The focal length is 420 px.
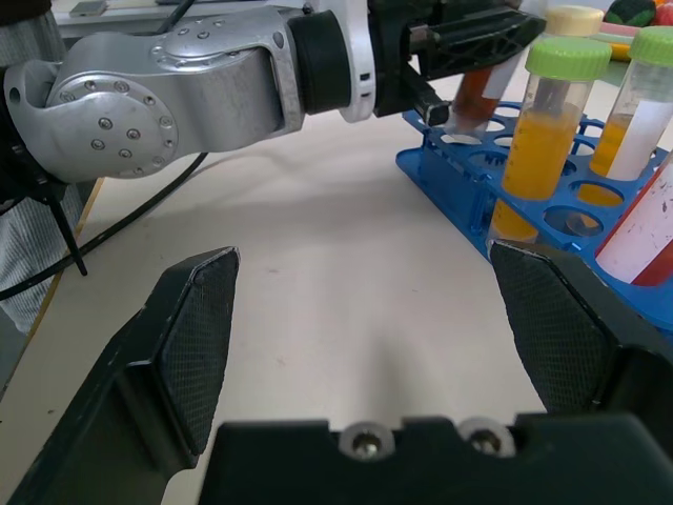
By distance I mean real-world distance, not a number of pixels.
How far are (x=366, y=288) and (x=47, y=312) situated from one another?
16.2cm

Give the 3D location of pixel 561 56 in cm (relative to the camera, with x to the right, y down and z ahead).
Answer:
(9.6, -8.2, 17.3)

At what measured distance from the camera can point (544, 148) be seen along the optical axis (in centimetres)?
19.8

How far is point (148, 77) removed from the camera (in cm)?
16.9

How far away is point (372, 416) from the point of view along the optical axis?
0.163 m

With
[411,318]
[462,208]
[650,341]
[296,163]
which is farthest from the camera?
[296,163]

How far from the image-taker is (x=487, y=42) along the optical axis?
0.649ft

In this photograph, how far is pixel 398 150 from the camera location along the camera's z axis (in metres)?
0.346

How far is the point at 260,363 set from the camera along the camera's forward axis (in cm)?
18.2

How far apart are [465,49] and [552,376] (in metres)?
0.171

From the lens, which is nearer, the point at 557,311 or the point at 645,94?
the point at 557,311

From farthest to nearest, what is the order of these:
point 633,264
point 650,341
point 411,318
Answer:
1. point 411,318
2. point 633,264
3. point 650,341

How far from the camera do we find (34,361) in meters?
0.185

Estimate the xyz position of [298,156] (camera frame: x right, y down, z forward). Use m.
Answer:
(-0.028, -0.078, 0.340)

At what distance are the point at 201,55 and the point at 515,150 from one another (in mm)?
153

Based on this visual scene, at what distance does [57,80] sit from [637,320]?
0.691 feet

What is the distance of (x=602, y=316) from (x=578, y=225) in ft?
0.515

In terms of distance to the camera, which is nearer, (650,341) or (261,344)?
(650,341)

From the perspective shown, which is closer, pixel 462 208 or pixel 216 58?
pixel 216 58

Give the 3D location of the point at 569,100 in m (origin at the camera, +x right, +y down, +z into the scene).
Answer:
(0.107, -0.068, 0.185)

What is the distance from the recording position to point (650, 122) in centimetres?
21.2

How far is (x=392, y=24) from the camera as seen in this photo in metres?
0.184

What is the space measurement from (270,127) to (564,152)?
143 millimetres
